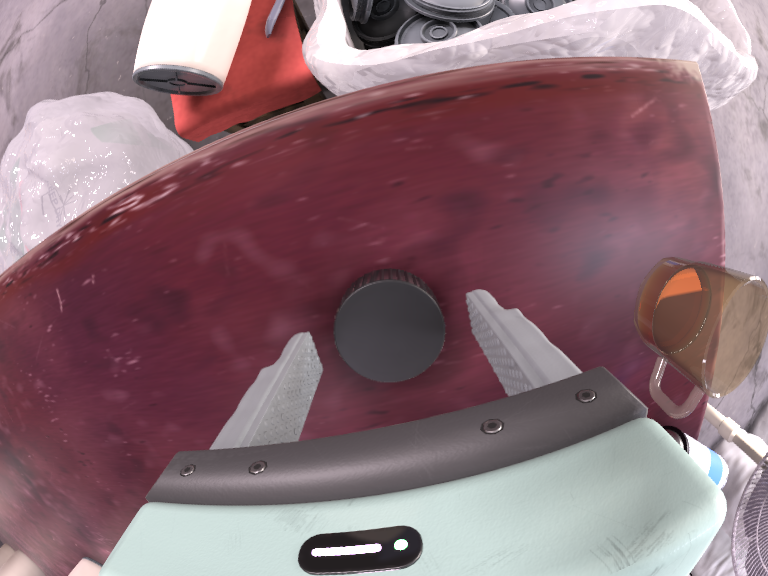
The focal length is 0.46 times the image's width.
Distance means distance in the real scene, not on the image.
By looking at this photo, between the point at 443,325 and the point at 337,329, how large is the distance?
55 mm

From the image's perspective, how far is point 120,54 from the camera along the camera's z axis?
2.375 ft

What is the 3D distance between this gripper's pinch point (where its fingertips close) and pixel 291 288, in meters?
0.065

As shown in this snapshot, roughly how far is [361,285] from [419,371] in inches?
2.22

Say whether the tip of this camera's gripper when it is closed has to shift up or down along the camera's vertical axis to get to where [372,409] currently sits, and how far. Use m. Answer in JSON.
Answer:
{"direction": "down", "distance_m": 0.056}

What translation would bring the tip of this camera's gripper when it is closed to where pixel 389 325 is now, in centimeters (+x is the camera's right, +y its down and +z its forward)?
(-0.1, -0.5, -0.5)

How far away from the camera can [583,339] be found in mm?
209

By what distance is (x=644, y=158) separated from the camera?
0.579 feet

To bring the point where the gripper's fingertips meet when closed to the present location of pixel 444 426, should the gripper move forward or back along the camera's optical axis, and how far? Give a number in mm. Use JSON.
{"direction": "back", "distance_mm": 117}

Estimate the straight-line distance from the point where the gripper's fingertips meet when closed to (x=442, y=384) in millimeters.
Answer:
60

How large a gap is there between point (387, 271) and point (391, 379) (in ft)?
0.194

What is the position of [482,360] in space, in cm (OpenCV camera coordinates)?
(6.2, 4.6, 21.3)

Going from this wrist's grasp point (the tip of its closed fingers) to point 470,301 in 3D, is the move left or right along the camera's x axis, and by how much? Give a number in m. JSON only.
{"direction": "right", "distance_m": 0.038}

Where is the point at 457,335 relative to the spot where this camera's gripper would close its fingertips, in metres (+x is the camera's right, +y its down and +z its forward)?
(0.040, 0.005, 0.024)

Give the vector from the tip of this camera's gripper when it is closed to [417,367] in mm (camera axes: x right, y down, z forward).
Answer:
(14, 19, 1)

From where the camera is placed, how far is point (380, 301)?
0.175 meters

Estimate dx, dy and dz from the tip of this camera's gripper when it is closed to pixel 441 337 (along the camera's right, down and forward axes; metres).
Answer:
(0.026, 0.002, -0.004)

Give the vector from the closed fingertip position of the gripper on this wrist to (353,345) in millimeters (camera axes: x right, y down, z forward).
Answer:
(-20, 6, -2)

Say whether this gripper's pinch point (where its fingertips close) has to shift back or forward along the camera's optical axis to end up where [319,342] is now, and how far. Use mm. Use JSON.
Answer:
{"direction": "forward", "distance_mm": 25}

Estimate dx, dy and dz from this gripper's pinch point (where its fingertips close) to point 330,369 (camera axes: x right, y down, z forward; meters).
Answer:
(-0.037, 0.027, 0.030)
